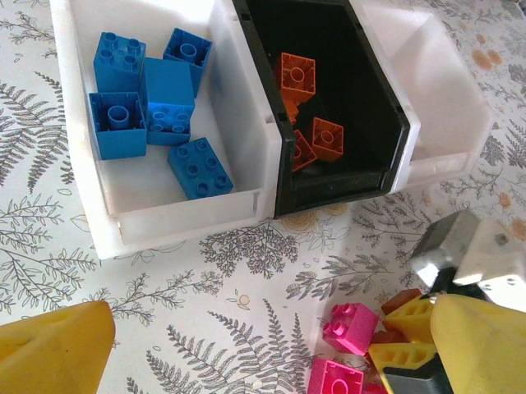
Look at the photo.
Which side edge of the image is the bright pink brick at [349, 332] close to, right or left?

Right.

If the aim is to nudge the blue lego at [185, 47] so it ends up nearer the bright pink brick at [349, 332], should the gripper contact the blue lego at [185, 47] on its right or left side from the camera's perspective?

Left.

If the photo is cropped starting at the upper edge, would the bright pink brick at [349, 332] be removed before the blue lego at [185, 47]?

No.

